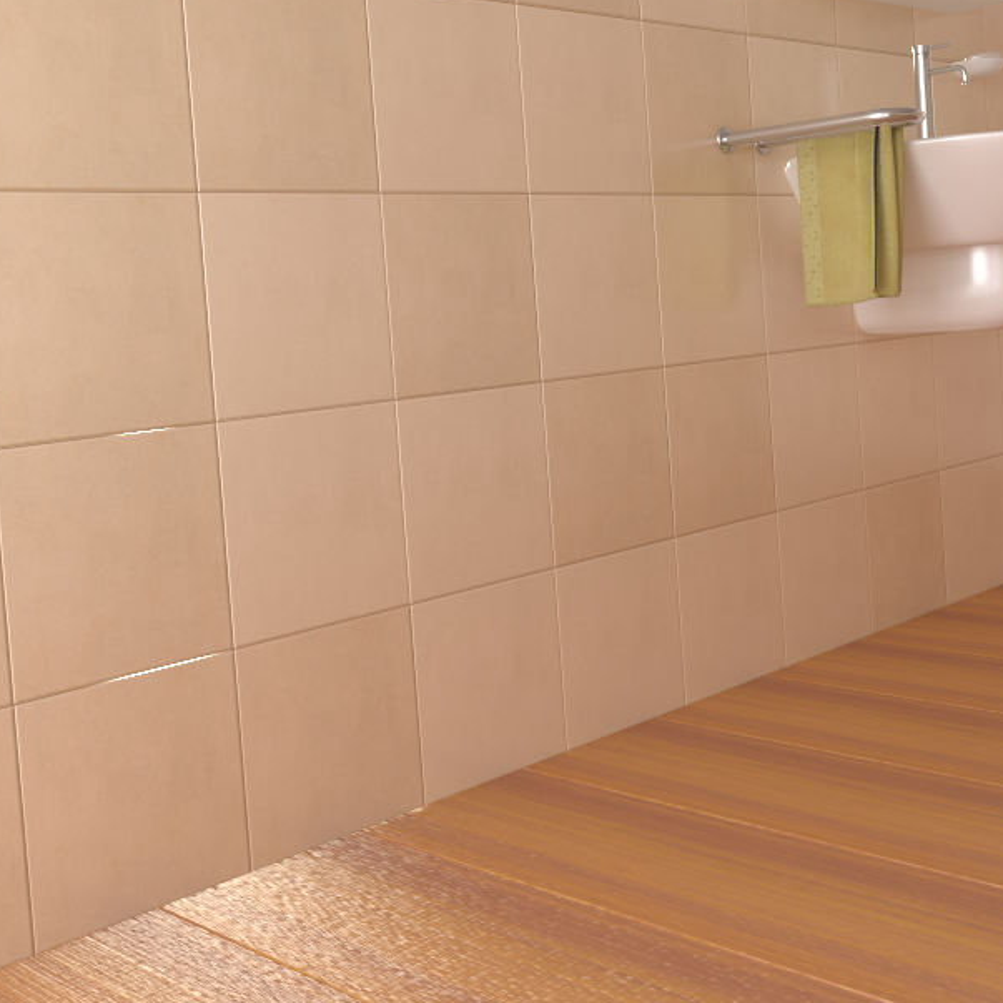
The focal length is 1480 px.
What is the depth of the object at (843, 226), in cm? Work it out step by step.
Edge pixels: (848, 134), (855, 302)
True span ≈ 27.1 cm
Apparent span = √((855 - 848)² + (302 - 134)²) = 168 px
Distance = focal length · true span / apparent span = 1480 · 27.1 / 168 = 238.7 cm
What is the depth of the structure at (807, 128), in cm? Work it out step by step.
Edge pixels: (717, 143), (923, 118)
True span ≈ 32.8 cm
Apparent span = √((923 - 717)² + (143 - 118)²) = 208 px
Distance = focal length · true span / apparent span = 1480 · 32.8 / 208 = 233.4 cm
